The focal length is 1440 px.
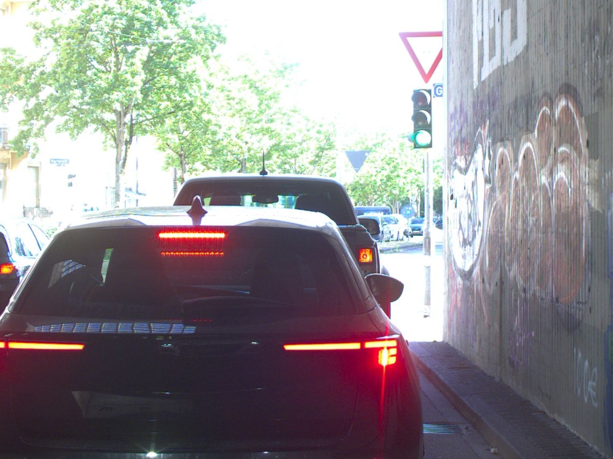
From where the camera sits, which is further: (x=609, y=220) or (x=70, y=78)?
(x=70, y=78)

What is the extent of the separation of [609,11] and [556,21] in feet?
5.40

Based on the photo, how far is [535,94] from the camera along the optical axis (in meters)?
10.8

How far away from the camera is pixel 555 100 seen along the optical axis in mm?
9987

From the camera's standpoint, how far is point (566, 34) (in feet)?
31.4

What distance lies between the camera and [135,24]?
5347 centimetres

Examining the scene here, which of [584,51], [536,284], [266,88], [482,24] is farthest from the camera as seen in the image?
[266,88]

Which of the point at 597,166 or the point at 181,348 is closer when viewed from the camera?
the point at 181,348

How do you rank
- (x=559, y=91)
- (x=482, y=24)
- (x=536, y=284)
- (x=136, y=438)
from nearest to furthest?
(x=136, y=438) → (x=559, y=91) → (x=536, y=284) → (x=482, y=24)

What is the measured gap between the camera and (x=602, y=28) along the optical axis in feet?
28.0

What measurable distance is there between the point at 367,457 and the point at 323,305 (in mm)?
567

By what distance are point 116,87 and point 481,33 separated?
137ft

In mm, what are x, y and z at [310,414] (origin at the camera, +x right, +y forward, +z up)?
(15, 5046, -645)

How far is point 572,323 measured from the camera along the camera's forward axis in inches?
371

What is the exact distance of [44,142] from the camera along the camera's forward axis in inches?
2639

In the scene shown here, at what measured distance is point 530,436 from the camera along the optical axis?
368 inches

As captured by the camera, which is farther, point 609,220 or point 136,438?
point 609,220

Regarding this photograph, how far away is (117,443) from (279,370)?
616mm

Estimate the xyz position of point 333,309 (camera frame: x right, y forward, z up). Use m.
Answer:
(0.10, 5.22, -0.29)

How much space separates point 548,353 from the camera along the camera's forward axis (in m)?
10.3

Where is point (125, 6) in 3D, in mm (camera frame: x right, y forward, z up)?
(-6663, 53044, 8206)

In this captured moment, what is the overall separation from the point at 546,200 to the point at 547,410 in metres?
1.51

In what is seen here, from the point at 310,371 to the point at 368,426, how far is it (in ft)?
1.03
